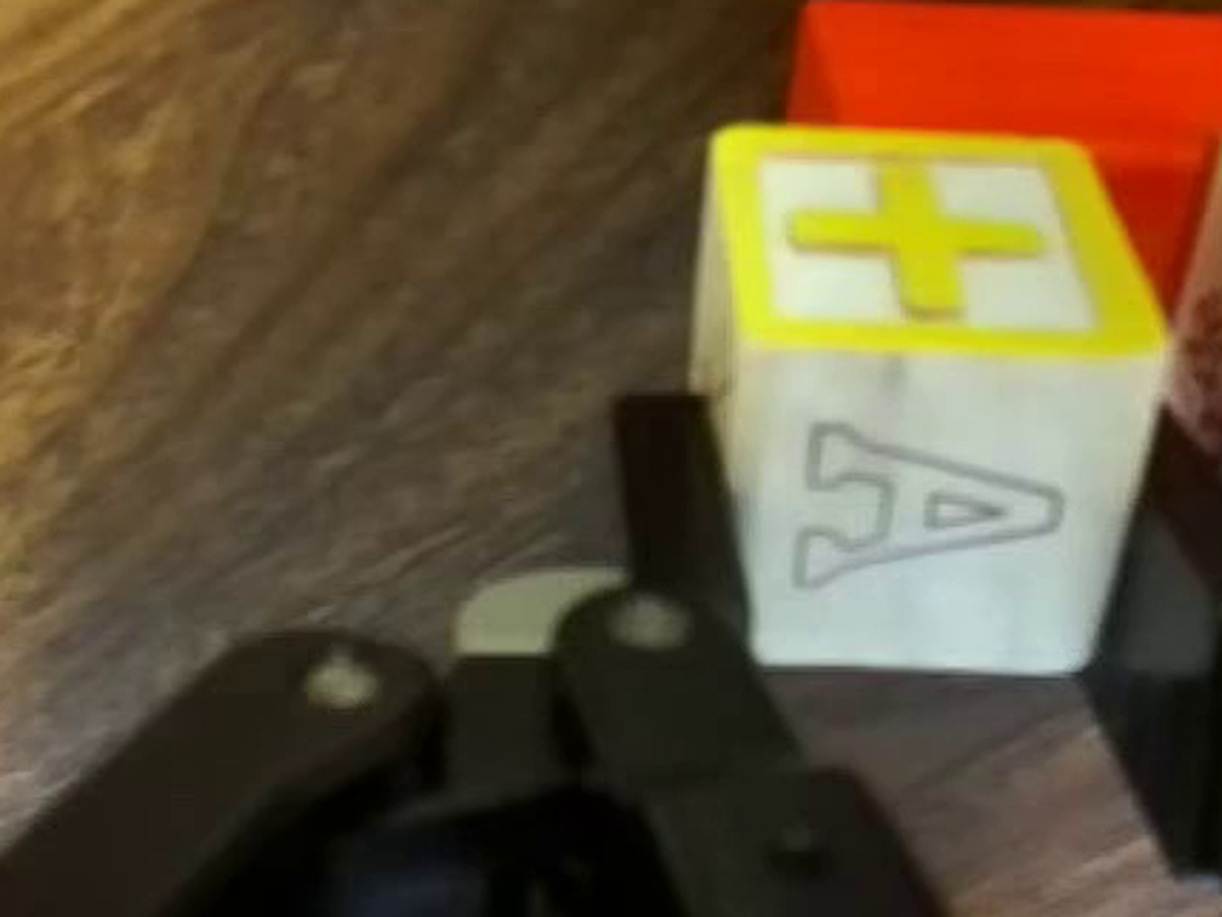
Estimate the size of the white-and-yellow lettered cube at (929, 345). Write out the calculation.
Physical span ≈ 4.0 cm
Opposite edges: (920, 668), (936, 139)
Apparent span = √((936 − 920)² + (668 − 139)²) = 529 px
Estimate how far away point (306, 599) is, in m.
0.232
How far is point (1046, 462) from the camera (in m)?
0.146
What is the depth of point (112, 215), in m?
0.205
